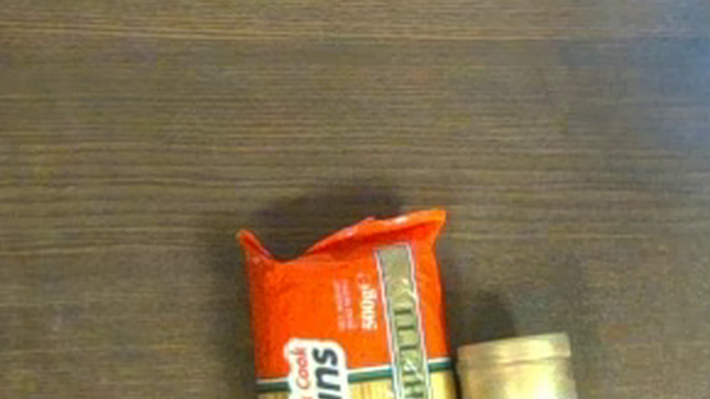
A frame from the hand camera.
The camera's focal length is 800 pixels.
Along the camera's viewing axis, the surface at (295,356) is 327 millimetres out.
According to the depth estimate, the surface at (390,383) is 328 millimetres from the camera.
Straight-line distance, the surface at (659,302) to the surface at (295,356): 183 millimetres.
